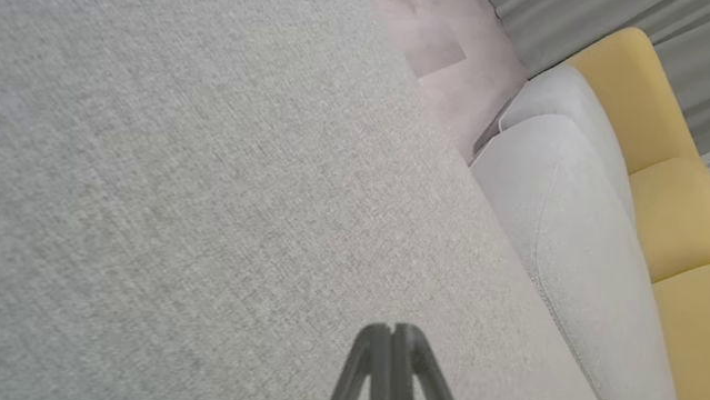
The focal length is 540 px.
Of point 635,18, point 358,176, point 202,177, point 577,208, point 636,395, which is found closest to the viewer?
point 202,177

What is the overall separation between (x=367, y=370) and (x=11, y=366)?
0.079m

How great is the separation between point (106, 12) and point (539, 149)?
42.53 inches

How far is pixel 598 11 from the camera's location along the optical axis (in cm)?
326.4

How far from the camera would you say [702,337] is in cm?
121.7

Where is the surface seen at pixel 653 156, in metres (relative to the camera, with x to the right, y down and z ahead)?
(1.427, -0.214, 2.579)

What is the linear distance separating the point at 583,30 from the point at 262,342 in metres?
3.597

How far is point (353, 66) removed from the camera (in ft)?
1.013

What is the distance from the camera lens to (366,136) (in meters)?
0.276

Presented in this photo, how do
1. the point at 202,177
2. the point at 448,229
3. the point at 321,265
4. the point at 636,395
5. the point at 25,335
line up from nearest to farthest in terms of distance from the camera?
the point at 25,335 < the point at 202,177 < the point at 321,265 < the point at 448,229 < the point at 636,395

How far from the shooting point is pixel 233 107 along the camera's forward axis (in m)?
0.206

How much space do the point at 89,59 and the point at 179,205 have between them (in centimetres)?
4.8

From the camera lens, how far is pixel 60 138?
148 mm

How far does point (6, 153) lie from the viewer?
0.445 feet

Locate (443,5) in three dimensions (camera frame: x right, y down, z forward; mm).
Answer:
(367, -786, 2367)

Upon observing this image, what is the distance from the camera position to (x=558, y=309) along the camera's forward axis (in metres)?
0.631

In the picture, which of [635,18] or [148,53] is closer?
[148,53]

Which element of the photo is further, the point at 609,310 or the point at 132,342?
the point at 609,310

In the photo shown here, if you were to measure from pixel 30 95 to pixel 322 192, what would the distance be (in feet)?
0.345

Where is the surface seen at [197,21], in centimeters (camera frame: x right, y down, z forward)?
(-5.7, -6.4, 21.5)

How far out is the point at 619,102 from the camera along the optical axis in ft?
8.518

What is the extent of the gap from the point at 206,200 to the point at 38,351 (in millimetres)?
68
